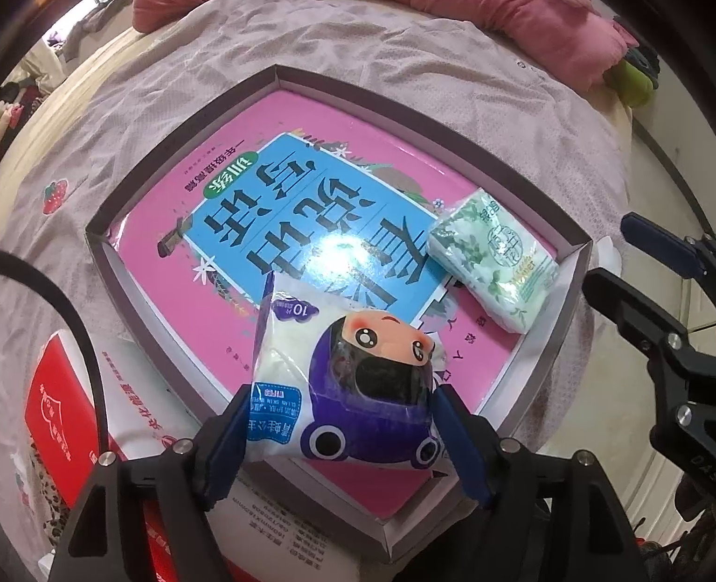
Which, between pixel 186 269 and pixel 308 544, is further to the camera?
pixel 186 269

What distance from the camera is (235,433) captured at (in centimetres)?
7.8

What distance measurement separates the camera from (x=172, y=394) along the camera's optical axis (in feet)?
0.401

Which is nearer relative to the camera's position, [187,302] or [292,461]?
[292,461]

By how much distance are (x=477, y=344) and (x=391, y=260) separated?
0.229 ft

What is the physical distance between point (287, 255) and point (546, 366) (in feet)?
0.524

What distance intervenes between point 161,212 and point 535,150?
310 mm

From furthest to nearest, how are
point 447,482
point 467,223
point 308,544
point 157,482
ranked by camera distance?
1. point 467,223
2. point 447,482
3. point 308,544
4. point 157,482

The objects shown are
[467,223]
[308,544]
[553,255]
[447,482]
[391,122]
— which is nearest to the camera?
[308,544]

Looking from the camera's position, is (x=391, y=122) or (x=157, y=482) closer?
(x=157, y=482)

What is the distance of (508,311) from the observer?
13.5 centimetres

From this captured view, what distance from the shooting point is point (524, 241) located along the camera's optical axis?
0.146 m

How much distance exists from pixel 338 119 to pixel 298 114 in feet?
0.116

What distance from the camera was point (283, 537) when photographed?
0.260 ft

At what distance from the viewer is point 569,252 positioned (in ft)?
0.533

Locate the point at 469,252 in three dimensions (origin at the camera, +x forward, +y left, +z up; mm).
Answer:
(144, -59, 21)

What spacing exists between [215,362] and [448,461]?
134 mm

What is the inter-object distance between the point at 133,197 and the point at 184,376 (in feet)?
0.522

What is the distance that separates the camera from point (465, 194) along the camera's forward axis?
18.4 cm

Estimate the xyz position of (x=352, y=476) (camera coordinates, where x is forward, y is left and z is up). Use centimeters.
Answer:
(12.8, 0.2, -9.7)

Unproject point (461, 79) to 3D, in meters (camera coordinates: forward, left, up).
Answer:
(0.219, -0.106, 0.218)

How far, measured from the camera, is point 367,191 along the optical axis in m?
0.182

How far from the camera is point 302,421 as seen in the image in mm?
86
